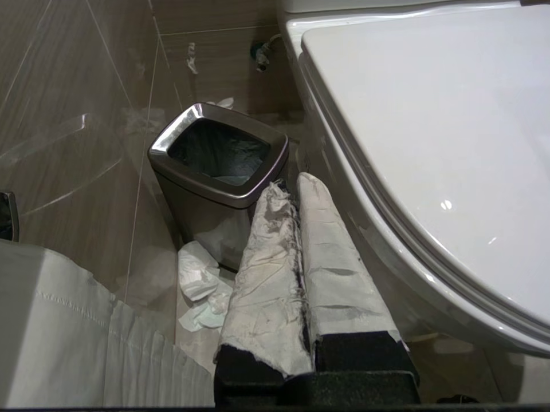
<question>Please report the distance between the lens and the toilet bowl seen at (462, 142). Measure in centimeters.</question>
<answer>43.2</answer>
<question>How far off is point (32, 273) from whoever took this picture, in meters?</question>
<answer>0.170</answer>
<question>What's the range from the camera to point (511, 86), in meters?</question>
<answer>0.483</answer>
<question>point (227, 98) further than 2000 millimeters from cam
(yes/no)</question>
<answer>no</answer>
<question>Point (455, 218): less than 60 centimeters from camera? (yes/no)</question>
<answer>yes</answer>
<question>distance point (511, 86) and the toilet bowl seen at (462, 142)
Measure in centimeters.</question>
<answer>12.6</answer>
